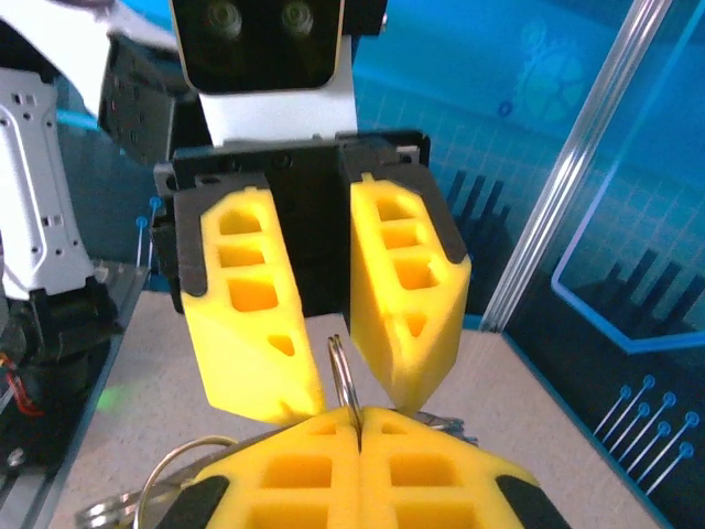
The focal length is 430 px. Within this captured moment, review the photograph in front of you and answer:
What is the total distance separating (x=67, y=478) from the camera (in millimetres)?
404

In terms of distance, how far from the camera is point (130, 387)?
52.1cm

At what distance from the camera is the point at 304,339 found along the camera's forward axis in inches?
3.65

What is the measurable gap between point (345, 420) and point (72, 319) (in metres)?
0.421

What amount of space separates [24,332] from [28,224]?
9.8 cm

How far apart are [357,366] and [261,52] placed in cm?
60.5

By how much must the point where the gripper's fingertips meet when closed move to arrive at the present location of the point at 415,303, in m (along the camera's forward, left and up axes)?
(0.008, -0.013, 0.026)

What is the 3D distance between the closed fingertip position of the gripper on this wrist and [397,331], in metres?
0.023

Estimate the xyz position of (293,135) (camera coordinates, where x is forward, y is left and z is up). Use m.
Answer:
(0.147, 0.021, 0.046)

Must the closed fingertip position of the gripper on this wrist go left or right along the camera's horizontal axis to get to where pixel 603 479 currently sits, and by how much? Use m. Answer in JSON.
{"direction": "right", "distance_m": 0.355}

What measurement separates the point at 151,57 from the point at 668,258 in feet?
2.395

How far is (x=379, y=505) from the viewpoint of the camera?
0.056 meters

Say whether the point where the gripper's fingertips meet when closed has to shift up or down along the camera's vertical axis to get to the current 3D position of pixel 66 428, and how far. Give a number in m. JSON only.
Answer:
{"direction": "down", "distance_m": 0.130}

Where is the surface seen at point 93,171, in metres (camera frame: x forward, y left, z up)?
(0.667, 0.408, 0.152)

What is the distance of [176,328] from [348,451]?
631mm

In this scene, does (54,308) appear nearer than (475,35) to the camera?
Yes

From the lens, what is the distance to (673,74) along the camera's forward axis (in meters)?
0.688

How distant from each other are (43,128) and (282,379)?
41.3 centimetres

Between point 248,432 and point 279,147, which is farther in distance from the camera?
point 248,432

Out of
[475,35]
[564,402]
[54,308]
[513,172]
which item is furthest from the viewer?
[513,172]

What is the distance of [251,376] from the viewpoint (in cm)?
9.2

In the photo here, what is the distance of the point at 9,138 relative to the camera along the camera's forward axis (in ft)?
1.161

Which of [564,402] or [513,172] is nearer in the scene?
[564,402]

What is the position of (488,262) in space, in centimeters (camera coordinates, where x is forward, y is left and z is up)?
(93.1, -29.0, 1.3)

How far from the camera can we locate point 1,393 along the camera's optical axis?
452mm

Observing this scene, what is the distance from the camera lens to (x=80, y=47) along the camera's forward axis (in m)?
0.269

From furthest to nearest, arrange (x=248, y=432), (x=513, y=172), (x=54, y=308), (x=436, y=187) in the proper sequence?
(x=513, y=172) > (x=248, y=432) > (x=54, y=308) > (x=436, y=187)
